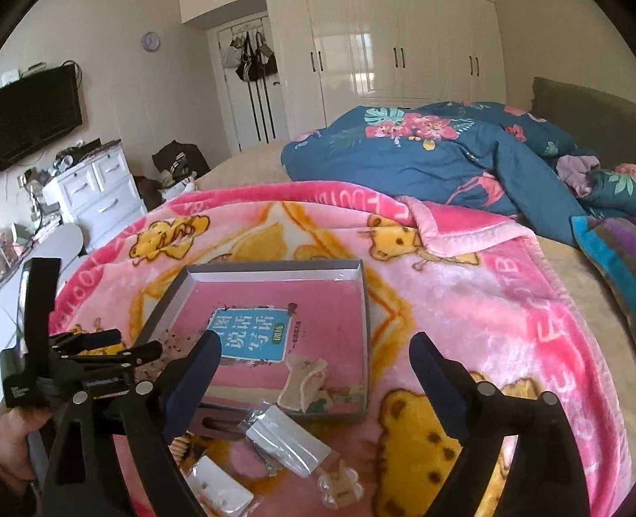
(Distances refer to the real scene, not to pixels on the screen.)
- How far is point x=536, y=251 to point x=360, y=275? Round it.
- 15 in
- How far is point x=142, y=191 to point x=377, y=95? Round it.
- 88 in
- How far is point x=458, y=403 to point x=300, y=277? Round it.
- 14 in
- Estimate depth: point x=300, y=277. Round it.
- 16 in
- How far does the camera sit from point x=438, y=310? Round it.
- 12 in
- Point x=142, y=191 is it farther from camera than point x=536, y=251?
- yes
